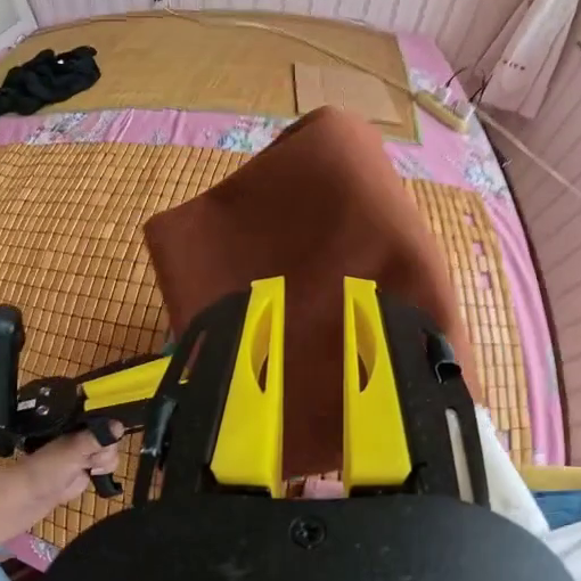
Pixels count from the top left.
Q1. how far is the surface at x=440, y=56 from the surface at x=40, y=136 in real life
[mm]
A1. about 1542 mm

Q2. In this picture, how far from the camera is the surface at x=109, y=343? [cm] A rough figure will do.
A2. about 48 cm

